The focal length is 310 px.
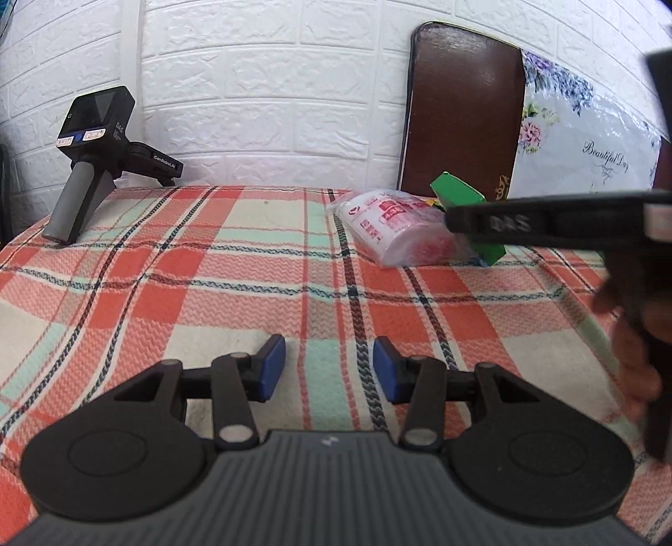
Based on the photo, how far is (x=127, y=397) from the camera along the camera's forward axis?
0.238ft

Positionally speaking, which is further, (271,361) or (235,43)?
(235,43)

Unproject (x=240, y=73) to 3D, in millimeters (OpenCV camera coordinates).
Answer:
(-111, -253, 335)

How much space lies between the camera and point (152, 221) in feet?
0.904

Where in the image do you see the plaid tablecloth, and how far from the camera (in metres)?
(210, 294), 0.192 metres

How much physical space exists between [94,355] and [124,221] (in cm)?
18.2

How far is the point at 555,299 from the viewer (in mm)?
210

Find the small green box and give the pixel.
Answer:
(457, 190)

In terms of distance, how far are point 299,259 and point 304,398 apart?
0.402 ft

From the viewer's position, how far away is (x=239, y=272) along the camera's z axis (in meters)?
0.215

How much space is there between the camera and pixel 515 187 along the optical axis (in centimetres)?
40.8

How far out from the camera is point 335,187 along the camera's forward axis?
42.5 cm

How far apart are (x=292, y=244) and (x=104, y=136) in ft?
0.749

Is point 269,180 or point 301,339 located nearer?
point 301,339

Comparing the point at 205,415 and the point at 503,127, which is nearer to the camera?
the point at 205,415

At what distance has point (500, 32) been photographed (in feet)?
0.990

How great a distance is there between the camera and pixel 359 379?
0.148 metres

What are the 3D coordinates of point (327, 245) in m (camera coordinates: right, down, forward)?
(0.000, -0.021, 0.262)

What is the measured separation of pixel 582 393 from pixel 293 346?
0.179 metres
